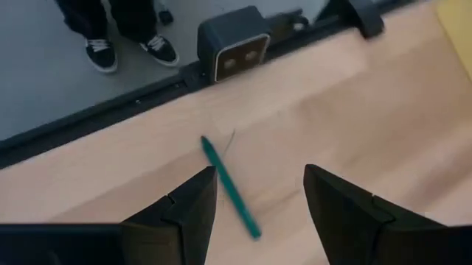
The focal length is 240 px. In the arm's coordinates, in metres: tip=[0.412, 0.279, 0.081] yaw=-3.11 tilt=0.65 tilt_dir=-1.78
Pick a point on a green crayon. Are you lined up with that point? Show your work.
Green crayon: at (230, 188)
Going straight down, the gripper lands at: (233, 183)
Gap right in the image ≈ -0.002 m
Gap up in the image ≈ -0.004 m
Image right, in the arm's axes = (cos(yaw), sin(yaw)) = (cos(-3.11), sin(-3.11)) = (-1.000, -0.032)
Image up, in the arm's axes = (-sin(yaw), cos(yaw)) = (0.032, -1.000)
Move = gap right · image right + gap up · image up = -0.002 · (-1.000, -0.032) + (-0.004) · (0.032, -1.000) = (0.002, 0.004) m
New position = tip + move = (0.412, 0.279) + (0.002, 0.004) = (0.414, 0.283) m
Distance to move = √(0.002² + 0.004²) = 0.004 m
Lined up (within 0.02 m)? 0.004 < 0.02, so yes
